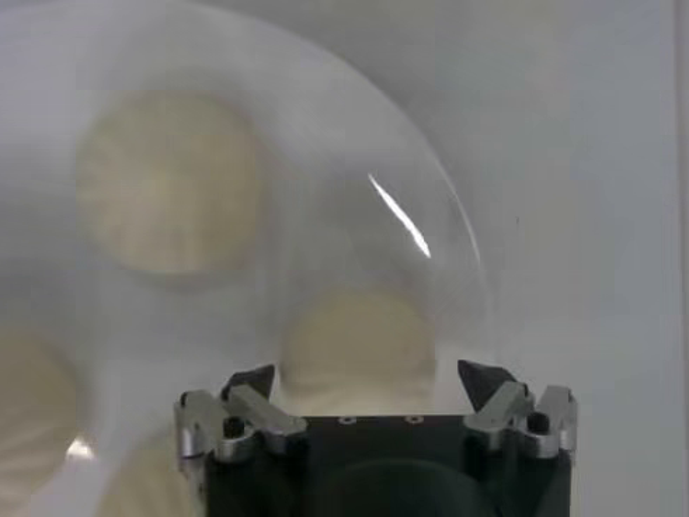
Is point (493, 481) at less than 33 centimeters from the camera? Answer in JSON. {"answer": true}
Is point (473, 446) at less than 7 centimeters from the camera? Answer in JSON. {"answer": false}
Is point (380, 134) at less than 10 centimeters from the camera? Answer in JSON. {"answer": false}
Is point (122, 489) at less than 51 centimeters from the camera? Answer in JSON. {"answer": true}
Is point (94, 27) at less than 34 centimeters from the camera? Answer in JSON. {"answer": true}
